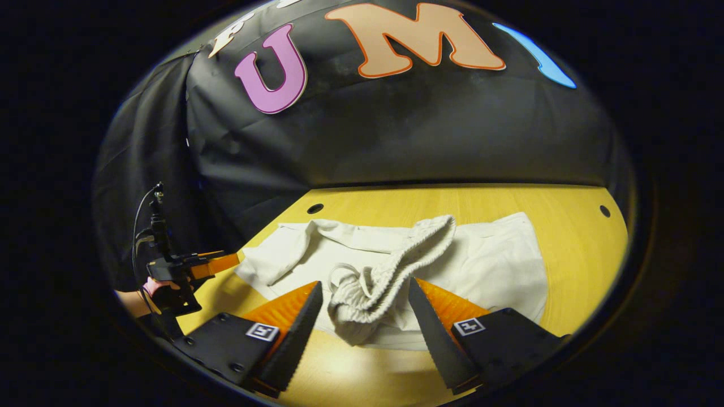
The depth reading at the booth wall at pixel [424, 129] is 14.4 inches.
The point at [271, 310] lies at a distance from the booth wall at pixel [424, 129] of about 17.4 inches.
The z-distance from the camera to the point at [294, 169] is 22.4 inches.
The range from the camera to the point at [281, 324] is 3.0 inches.
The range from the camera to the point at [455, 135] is 13.6 inches.
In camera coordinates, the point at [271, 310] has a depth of 3.5 inches.
